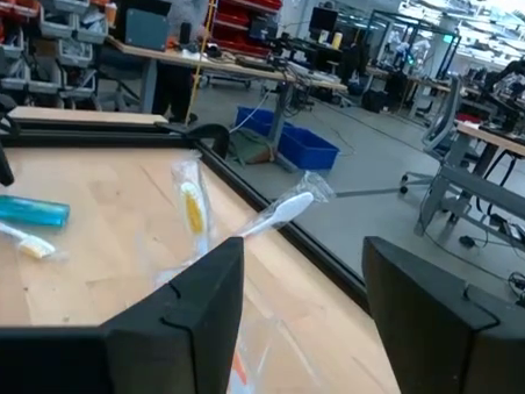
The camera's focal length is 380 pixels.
[request] In a straight line, how far is the toothbrush @ (36, 248) from the fingertips in meters? Roughly is fine.
[reply] about 0.35 meters
